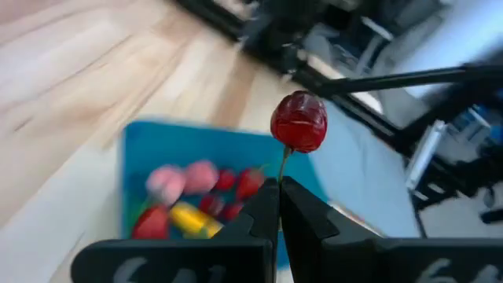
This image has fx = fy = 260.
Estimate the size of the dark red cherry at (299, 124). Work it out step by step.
True size ≈ 2.5 cm
Edge pixels: (286, 145), (317, 96)
Size in the image = sqrt((317 - 286)^2 + (145 - 96)^2) = 58 px
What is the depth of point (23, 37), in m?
0.255
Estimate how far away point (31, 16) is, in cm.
27.4
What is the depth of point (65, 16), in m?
0.299
